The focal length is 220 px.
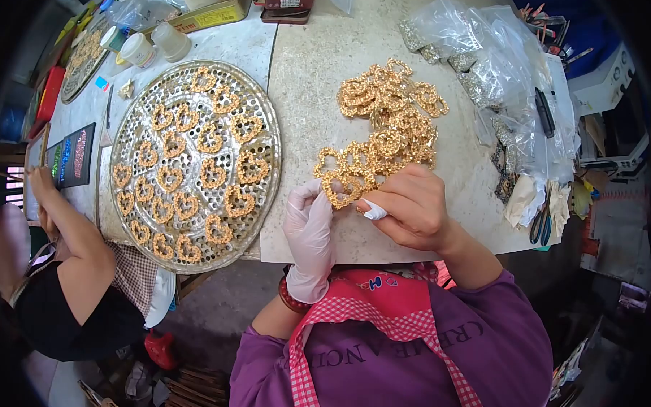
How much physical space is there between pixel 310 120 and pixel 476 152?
0.300 meters

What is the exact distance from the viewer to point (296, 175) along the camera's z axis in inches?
12.44

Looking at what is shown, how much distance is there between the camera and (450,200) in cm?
33.5

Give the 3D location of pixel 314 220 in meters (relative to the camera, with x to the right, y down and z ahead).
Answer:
(-0.013, 0.020, 0.256)

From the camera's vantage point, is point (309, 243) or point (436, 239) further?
point (309, 243)

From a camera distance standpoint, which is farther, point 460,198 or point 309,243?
point 460,198

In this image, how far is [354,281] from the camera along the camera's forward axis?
0.344 m

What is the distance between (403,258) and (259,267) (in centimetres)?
93.8

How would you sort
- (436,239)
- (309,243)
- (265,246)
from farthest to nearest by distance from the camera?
(265,246) → (309,243) → (436,239)

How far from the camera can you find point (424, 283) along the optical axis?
283 millimetres

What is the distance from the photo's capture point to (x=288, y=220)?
0.269 metres

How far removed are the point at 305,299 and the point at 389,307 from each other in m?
0.115

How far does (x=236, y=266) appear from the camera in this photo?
3.544ft

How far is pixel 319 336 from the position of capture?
0.813ft

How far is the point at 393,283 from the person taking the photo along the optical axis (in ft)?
0.985

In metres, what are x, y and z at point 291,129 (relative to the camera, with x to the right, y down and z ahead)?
(-0.050, -0.108, 0.313)

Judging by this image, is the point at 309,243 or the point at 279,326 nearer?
the point at 309,243

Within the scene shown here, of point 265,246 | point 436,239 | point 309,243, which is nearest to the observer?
point 436,239

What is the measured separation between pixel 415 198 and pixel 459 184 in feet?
0.649

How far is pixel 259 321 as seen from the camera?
1.159ft

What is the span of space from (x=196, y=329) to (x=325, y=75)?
1.494 m

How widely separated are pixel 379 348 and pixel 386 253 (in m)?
0.157

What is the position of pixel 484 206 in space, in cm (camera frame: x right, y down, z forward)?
(29.7, 0.4, 33.9)
